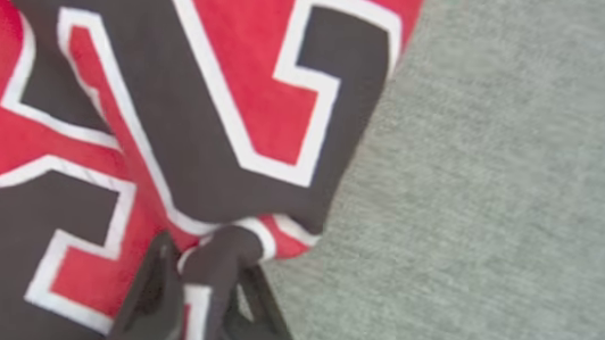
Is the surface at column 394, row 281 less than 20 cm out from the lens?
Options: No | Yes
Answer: Yes
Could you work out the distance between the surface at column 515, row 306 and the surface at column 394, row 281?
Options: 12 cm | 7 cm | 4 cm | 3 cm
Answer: 3 cm
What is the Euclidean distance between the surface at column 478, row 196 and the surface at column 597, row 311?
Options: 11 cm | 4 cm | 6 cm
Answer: 4 cm
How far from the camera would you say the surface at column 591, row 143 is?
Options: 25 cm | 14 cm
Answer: 14 cm
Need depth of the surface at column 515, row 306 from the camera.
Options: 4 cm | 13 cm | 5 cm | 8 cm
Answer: 13 cm
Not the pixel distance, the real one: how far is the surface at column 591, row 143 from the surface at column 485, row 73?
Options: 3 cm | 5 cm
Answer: 3 cm
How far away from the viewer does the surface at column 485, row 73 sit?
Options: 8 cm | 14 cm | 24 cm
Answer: 14 cm
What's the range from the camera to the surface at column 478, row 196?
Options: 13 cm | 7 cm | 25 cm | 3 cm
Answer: 13 cm
